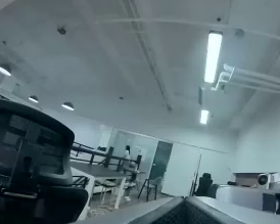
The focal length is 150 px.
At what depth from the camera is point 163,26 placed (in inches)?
104.07

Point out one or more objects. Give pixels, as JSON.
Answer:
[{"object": "chair", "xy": [5, 179]}]

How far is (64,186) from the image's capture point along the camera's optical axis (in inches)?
18.61

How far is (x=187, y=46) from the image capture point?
9.284 feet

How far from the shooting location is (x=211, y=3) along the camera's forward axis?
182.7 centimetres

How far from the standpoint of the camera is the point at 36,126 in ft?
1.319

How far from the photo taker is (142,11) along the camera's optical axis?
8.180 ft

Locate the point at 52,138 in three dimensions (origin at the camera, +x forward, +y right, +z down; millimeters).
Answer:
(450, -262, 75)

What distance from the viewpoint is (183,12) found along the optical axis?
86.27 inches

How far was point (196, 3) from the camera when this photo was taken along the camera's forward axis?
1.944 m
